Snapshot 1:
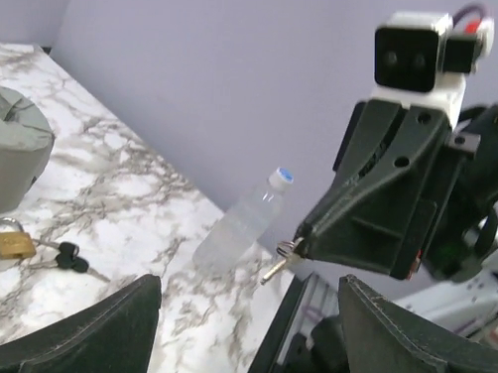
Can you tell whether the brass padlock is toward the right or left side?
left

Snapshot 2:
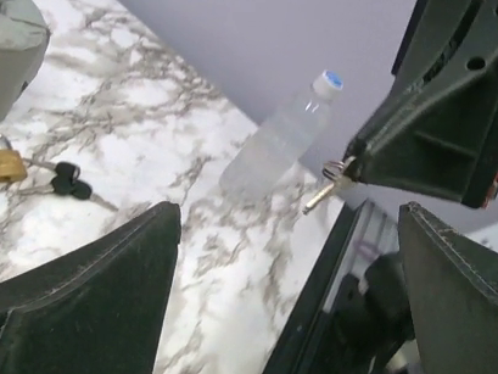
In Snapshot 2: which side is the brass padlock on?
left

